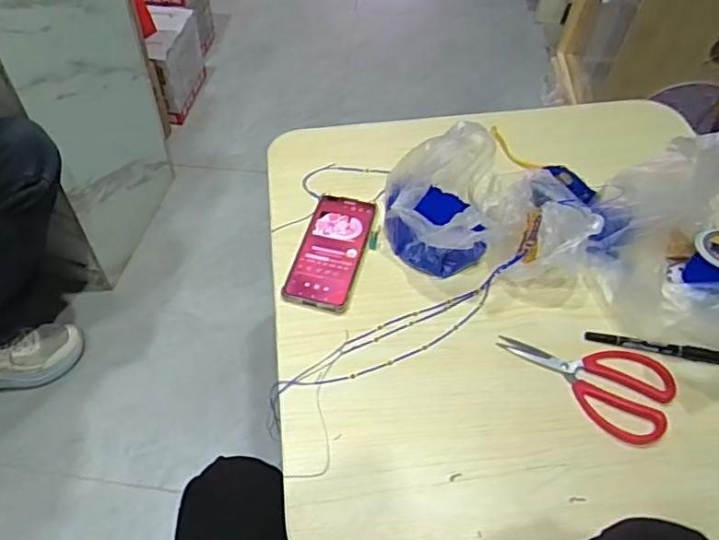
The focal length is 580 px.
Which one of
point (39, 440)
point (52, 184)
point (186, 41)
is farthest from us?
point (186, 41)

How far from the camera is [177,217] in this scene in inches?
54.84

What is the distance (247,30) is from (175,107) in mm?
387

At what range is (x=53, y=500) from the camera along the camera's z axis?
0.991 m

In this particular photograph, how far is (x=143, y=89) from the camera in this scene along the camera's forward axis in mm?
1190

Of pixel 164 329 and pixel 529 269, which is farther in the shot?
pixel 164 329

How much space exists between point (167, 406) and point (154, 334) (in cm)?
17.1

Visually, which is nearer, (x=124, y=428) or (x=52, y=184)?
(x=52, y=184)

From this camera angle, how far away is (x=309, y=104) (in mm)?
1711

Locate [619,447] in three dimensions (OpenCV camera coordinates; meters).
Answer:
(0.241, 0.165, 0.577)

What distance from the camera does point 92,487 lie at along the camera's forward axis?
39.55 inches

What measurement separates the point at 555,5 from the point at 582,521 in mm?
1667

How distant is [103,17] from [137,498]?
33.61 inches

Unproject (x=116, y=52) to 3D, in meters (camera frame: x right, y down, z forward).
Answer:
(-0.465, -0.416, 1.058)

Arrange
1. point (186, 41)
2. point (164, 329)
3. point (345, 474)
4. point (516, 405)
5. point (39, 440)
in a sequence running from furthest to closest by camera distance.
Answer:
point (186, 41), point (164, 329), point (39, 440), point (516, 405), point (345, 474)

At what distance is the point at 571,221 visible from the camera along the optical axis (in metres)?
0.657

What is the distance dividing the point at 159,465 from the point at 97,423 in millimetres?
158

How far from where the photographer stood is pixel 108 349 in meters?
1.166

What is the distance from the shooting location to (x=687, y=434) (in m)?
0.594

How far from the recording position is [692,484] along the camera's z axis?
0.566 m

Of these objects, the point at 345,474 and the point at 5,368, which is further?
the point at 5,368

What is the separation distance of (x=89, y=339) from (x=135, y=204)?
31.0 centimetres

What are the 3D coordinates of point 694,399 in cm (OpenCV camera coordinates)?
(32.8, 12.7, 61.7)
